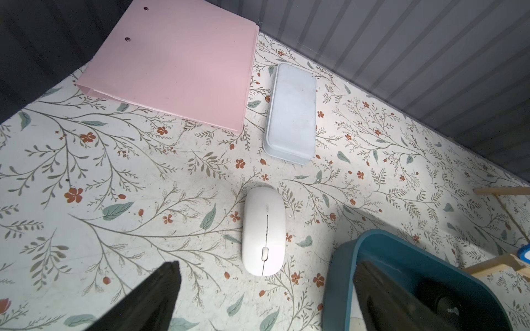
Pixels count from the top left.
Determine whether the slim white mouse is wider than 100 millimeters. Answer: no
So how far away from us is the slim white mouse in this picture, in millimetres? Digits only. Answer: 240
